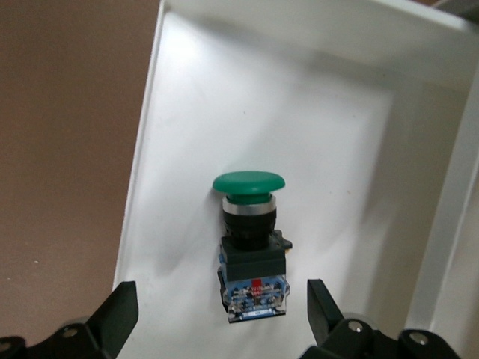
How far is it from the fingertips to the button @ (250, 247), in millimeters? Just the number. 33
